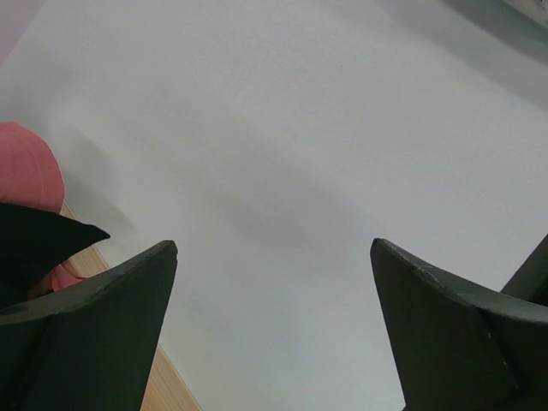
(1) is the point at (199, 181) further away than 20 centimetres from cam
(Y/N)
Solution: Y.
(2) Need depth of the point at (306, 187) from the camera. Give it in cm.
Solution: 39 centimetres.
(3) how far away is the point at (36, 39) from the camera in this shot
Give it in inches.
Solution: 19 inches.
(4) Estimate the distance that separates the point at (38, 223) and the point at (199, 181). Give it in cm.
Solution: 17 centimetres.
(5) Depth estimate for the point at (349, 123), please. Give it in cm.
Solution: 39 centimetres.
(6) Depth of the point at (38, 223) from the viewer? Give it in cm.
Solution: 29 centimetres.
